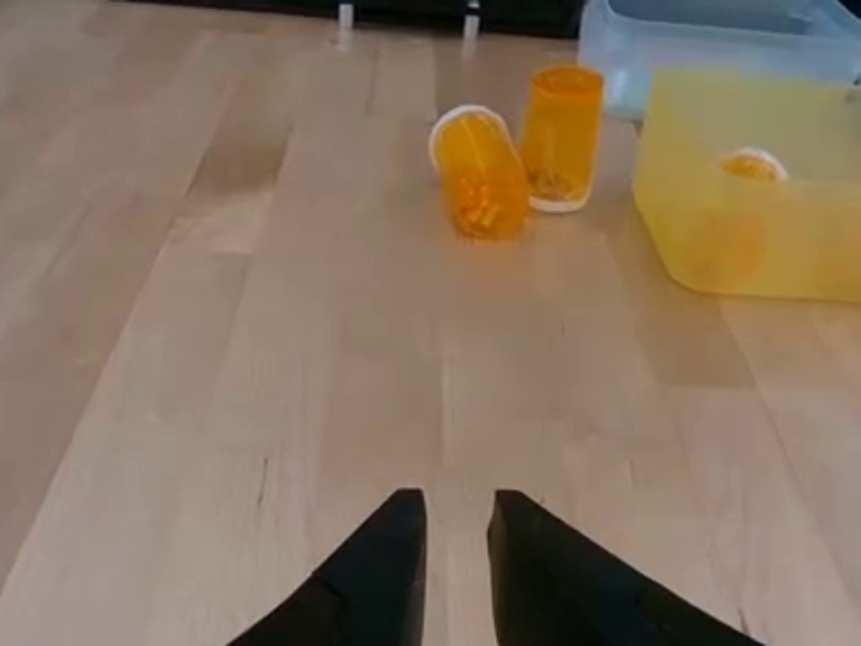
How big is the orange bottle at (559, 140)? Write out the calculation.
True size ≈ 7.9 cm
Edge pixels: (548, 212), (571, 64)
Size in the image = √((571 − 548)² + (212 − 64)²) = 150 px
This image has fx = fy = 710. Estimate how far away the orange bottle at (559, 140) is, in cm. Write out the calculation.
Depth = focal length × true size ÷ size in the image = 710 × 7.9 ÷ 150 = 37.4 cm
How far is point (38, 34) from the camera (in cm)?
54.8
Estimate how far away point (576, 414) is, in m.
0.30
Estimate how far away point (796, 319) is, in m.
0.36
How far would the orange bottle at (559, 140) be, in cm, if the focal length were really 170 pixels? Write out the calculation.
Depth = focal length × true size ÷ size in the image = 170 × 7.9 ÷ 150 = 9.0 cm
